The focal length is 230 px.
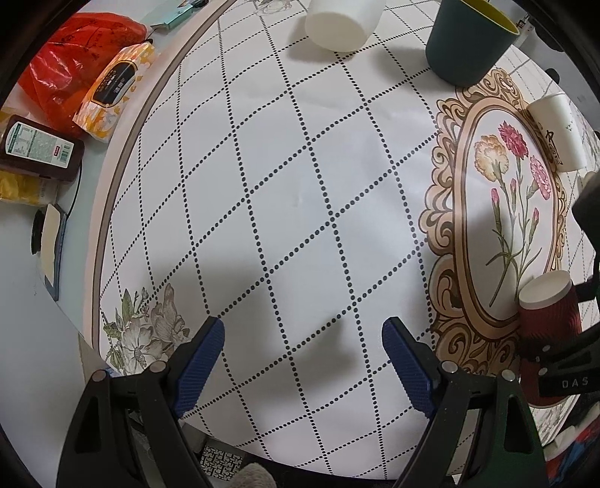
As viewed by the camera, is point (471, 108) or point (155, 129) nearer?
point (471, 108)

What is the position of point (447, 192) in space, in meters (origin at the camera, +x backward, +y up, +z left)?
(-0.227, 0.068, -0.172)

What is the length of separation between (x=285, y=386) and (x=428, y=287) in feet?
0.67

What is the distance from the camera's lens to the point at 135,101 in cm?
27.5

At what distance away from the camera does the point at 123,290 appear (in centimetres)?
27.8

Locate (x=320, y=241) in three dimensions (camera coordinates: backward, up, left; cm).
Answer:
(-24.5, 0.9, -2.0)

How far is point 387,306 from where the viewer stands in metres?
0.23

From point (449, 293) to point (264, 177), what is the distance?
0.26 m

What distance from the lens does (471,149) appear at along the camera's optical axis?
0.730 feet

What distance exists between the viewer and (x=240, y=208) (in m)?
0.26

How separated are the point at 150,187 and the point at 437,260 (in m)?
0.39

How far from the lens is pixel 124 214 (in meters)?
0.28

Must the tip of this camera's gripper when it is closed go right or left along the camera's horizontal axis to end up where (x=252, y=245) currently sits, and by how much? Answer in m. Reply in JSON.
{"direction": "left", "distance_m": 0.055}

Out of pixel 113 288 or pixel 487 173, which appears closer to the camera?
pixel 487 173

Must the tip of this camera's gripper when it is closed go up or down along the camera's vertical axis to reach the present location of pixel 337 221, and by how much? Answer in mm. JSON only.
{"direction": "up", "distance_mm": 65}

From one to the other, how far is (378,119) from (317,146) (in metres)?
0.09

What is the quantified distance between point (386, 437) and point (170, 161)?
49.4 centimetres

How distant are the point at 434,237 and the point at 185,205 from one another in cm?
30.4

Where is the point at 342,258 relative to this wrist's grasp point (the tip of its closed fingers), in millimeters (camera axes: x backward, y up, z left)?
(-111, 26, -44)

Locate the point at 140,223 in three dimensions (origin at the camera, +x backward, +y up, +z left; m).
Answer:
(-0.277, 0.039, 0.238)

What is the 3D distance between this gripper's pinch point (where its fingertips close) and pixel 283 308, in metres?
0.12

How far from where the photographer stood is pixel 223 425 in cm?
25.2

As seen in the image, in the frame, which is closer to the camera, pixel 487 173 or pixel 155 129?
pixel 487 173

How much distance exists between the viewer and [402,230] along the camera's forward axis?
23.5 centimetres

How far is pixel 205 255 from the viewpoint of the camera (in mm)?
260
